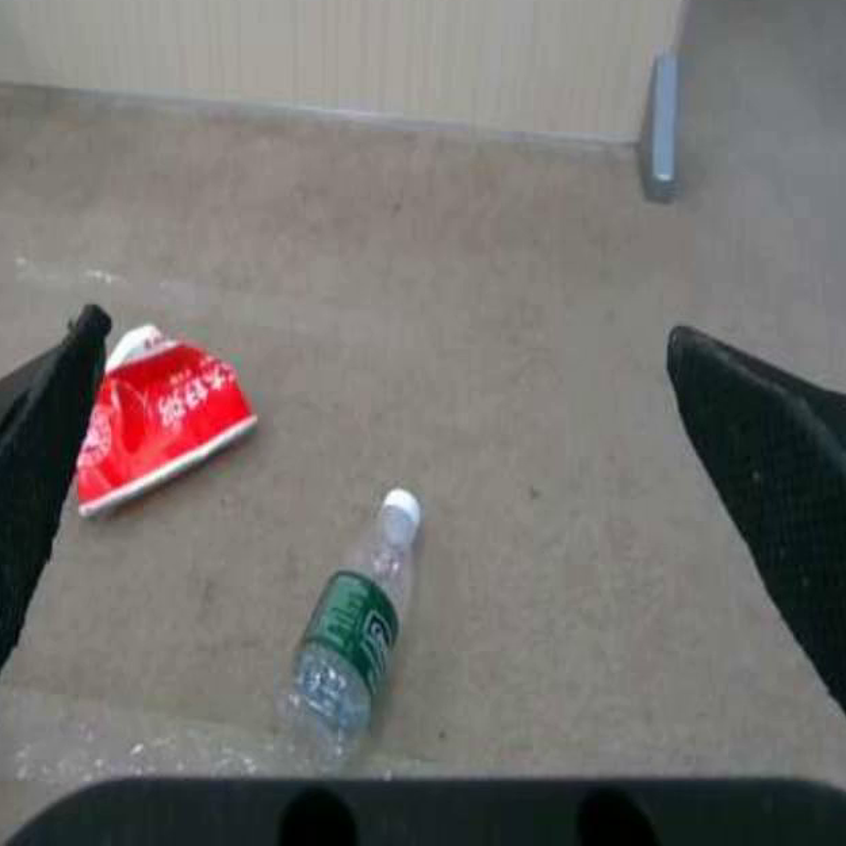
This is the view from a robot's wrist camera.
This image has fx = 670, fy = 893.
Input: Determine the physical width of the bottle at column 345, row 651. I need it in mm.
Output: 58 millimetres
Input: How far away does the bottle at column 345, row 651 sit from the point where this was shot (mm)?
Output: 417 millimetres
